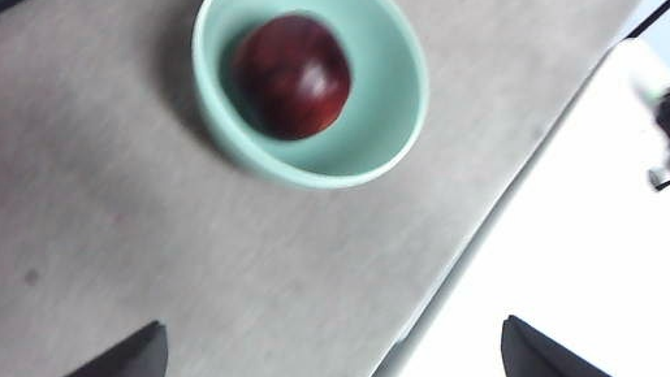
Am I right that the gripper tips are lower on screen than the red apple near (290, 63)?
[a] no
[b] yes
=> b
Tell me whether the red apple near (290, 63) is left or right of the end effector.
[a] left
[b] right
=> a
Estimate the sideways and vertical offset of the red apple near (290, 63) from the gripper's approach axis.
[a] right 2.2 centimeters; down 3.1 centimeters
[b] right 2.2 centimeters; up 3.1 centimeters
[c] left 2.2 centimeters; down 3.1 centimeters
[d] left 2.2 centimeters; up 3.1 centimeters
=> d
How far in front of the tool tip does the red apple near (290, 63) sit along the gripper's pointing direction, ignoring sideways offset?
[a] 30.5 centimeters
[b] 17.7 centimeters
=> b
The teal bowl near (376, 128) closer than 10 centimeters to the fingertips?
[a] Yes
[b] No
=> b
